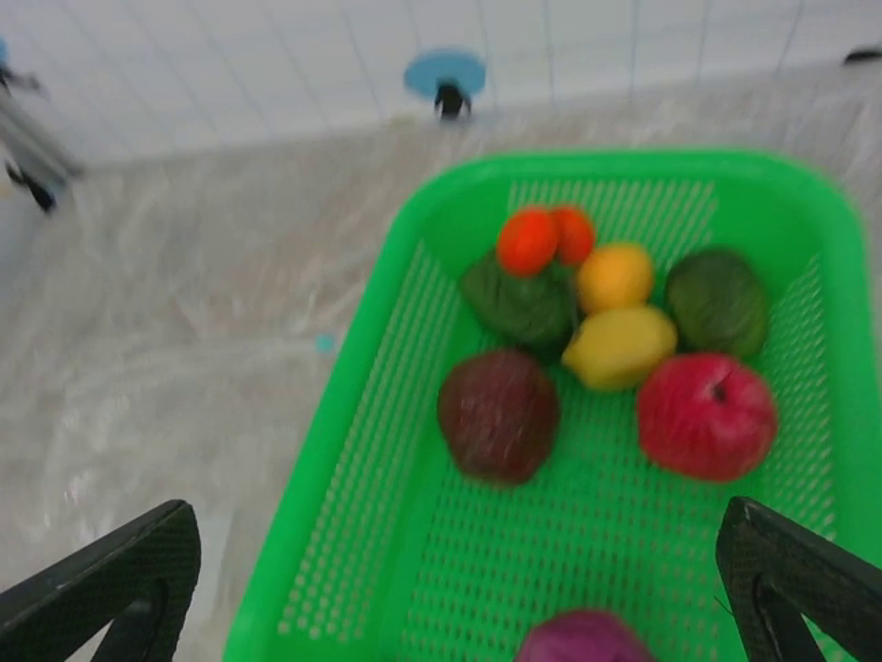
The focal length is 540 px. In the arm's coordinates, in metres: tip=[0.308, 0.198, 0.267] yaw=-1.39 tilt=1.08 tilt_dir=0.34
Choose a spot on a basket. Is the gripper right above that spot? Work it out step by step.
Basket: pixel (345, 455)
Where the gripper would land: (576, 632)
Gap right in the picture: about -0.113 m
Gap up in the picture: about 0.089 m
Picture right, in the arm's axes = (cos(yaw), sin(yaw)) = (cos(-1.39), sin(-1.39)) = (0.180, -0.984)
Picture up, in the arm's axes = (-sin(yaw), cos(yaw)) = (0.984, 0.180)
Move = gap right * picture right + gap up * picture up = -0.113 * (0.180, -0.984) + 0.089 * (0.984, 0.180) = (0.067, 0.127) m
Goal = tip + move = (0.308, 0.198) + (0.067, 0.127) = (0.375, 0.325) m
Length of the move = sqrt(0.067^2 + 0.127^2) = 0.144 m
Lined up (within 0.02 m)? 0.144 >= 0.02, so no
